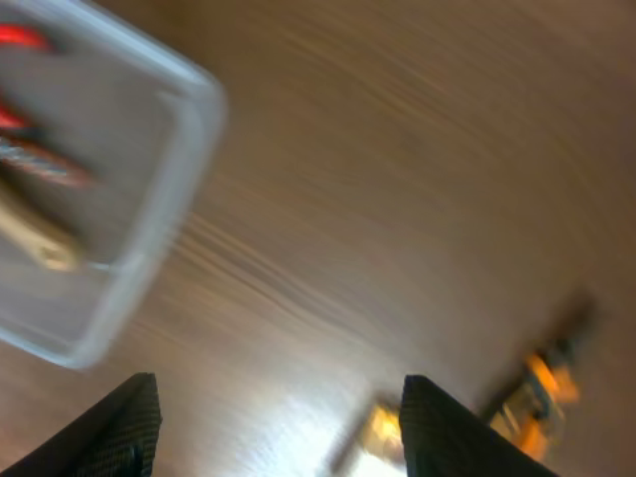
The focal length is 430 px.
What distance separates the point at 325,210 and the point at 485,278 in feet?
0.454

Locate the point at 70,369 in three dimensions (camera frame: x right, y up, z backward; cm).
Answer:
(-20.8, -11.0, -34.2)

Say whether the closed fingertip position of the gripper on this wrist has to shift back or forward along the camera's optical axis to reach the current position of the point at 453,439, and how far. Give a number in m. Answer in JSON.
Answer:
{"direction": "back", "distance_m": 0.025}

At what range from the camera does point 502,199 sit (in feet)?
1.114

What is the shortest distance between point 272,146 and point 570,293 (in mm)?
262

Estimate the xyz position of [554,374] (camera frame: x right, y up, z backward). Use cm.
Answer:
(18.8, -10.9, -36.4)

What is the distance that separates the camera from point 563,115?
33.0 cm

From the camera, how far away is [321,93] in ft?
1.024

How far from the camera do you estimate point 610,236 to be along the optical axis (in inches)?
13.89

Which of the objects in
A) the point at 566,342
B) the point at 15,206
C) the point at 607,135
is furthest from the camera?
the point at 566,342

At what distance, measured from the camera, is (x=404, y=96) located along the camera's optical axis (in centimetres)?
31.8

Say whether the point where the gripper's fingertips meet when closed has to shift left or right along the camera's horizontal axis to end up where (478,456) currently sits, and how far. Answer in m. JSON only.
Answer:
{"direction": "right", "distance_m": 0.033}

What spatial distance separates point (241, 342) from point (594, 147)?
30.6 cm

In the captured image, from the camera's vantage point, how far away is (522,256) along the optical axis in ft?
1.150

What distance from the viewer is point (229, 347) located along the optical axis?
1.143 ft

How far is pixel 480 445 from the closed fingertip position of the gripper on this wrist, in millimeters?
45

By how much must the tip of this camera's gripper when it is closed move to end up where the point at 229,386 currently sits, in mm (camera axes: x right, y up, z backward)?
(-65, -90, -261)

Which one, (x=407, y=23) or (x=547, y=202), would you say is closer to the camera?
(x=407, y=23)

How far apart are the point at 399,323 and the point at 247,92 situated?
0.706ft

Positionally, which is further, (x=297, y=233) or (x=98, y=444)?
(x=297, y=233)

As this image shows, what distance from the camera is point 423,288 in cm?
35.0

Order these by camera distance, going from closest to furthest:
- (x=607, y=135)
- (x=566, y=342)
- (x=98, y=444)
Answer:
1. (x=98, y=444)
2. (x=607, y=135)
3. (x=566, y=342)

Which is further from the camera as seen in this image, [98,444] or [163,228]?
[163,228]

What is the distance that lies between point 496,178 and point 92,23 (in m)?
0.315

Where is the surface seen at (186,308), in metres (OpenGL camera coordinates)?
(-0.107, -0.056, -0.338)

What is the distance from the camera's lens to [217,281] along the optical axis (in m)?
0.335

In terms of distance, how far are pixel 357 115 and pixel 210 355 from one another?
0.222 meters
